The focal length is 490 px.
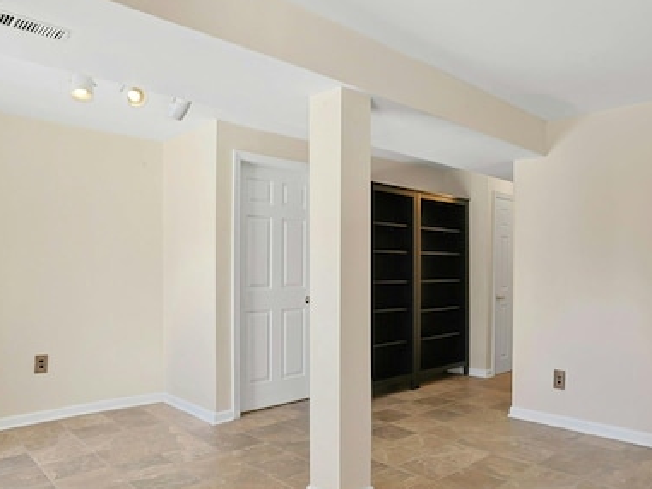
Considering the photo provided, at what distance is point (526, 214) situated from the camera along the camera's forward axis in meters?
3.78

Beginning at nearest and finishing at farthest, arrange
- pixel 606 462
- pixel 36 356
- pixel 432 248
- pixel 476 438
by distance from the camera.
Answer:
pixel 606 462 → pixel 476 438 → pixel 36 356 → pixel 432 248

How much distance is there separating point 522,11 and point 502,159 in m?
1.79

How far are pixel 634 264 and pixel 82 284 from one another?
167 inches

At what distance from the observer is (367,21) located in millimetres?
2291

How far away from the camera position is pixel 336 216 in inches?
94.5

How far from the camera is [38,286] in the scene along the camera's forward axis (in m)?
4.09

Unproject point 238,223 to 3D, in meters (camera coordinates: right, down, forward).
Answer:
(-0.66, -0.16, 4.01)

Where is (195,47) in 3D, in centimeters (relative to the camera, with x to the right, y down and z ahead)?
(-50, -77, 205)

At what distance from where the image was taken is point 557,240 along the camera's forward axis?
3.58 m

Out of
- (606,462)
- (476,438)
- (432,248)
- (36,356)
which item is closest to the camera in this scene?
(606,462)

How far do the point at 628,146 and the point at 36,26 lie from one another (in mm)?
3400

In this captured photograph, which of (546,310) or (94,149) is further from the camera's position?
(94,149)

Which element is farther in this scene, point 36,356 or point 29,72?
point 36,356

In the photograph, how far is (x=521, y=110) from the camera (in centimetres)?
343

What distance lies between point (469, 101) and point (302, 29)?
1258 millimetres

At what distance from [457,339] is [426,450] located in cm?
247

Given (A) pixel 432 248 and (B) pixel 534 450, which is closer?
(B) pixel 534 450

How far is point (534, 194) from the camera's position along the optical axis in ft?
12.3

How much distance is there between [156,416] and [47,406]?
31.9 inches

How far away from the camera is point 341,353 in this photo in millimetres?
2351

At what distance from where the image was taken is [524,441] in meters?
3.17

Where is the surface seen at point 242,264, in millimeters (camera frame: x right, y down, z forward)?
(-645, 168, 4045)
